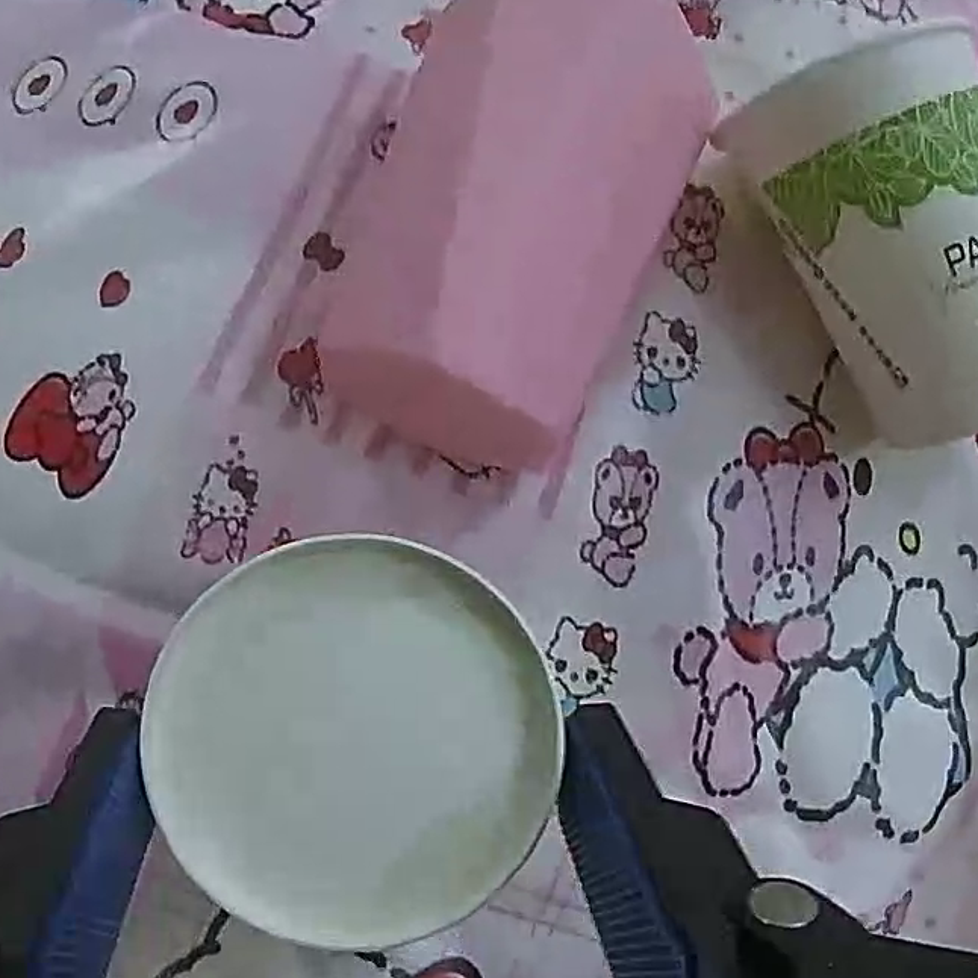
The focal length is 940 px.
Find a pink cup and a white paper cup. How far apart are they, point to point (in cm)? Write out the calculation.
Pink cup: pixel (554, 117), depth ~ 16.3 cm
White paper cup: pixel (883, 171), depth ~ 15.5 cm
Offset in the image plane ~ 6.7 cm
Depth offset = 16.3 - 15.5 = 0.8 cm
Distance = sqrt(offset in the image plane**2 + depth offset**2) = sqrt(6.7**2 + 0.8**2) = 6.7 cm
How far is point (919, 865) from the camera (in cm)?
17.4
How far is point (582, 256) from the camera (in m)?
0.16
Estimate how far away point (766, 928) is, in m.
0.07
